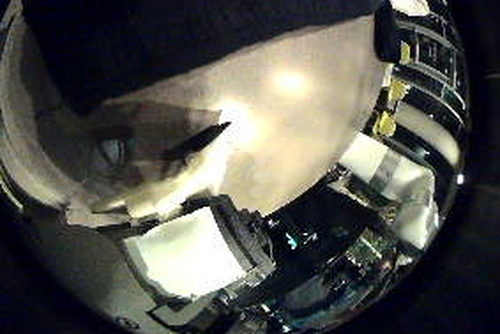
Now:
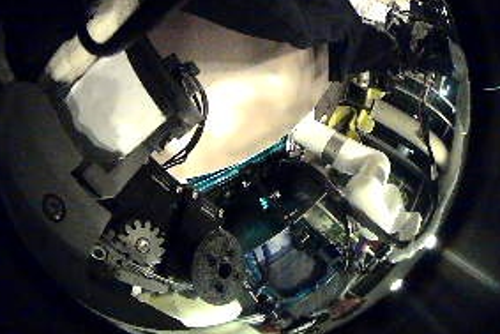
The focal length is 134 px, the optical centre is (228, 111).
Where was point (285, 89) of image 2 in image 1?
[351, 97]
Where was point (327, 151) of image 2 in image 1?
[379, 176]
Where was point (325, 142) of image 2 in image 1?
[376, 165]
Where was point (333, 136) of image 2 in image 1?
[384, 158]
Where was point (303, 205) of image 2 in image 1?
[344, 244]
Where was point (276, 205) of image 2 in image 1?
[313, 253]
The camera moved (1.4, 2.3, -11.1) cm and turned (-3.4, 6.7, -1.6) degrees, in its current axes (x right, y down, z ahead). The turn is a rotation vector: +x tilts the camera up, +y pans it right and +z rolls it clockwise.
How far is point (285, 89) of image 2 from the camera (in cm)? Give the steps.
In image 1: (351, 97)
Lens distortion: too large to triangulate
Depth by eye ≈ 23.5 cm
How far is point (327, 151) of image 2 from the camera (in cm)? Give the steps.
In image 1: (379, 176)
Lens distortion: too large to triangulate
Depth by eye ≈ 29.9 cm
